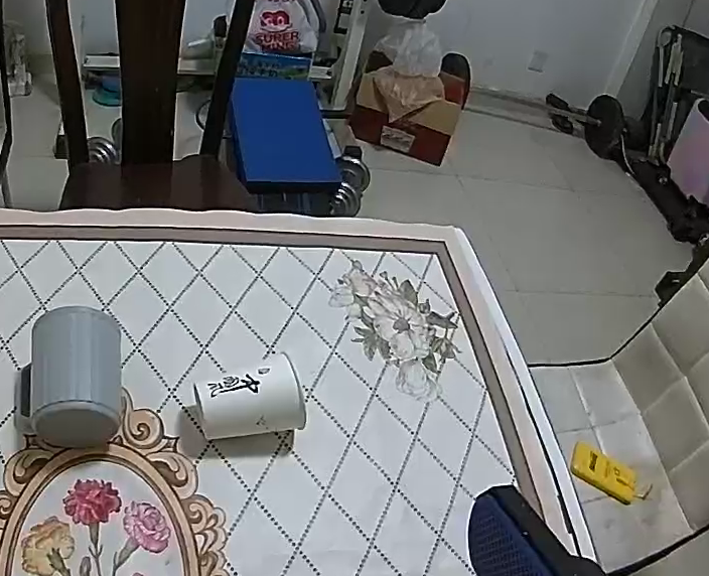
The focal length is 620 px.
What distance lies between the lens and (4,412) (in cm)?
49.1

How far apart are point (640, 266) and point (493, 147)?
787 mm

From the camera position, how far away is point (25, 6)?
1.766 metres

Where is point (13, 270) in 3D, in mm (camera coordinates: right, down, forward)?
(-367, -22, 603)

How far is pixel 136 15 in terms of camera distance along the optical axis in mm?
1077

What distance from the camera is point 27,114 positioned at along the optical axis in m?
1.952

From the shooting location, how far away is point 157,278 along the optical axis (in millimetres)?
651

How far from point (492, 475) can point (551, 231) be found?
1.808 m

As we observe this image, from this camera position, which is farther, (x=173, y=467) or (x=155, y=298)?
(x=155, y=298)

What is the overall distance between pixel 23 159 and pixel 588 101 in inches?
104.14

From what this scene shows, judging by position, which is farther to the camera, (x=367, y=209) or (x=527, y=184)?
(x=527, y=184)

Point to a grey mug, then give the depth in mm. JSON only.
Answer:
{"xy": [76, 376], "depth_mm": 458}

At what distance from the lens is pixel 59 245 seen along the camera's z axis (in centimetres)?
64.7

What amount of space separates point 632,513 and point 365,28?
1.819m

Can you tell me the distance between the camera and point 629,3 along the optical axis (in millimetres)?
2563

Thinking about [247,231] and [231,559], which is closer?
[231,559]

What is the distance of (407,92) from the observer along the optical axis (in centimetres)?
213.1

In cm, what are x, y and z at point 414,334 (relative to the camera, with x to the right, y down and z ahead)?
(6.8, 5.2, 69.8)
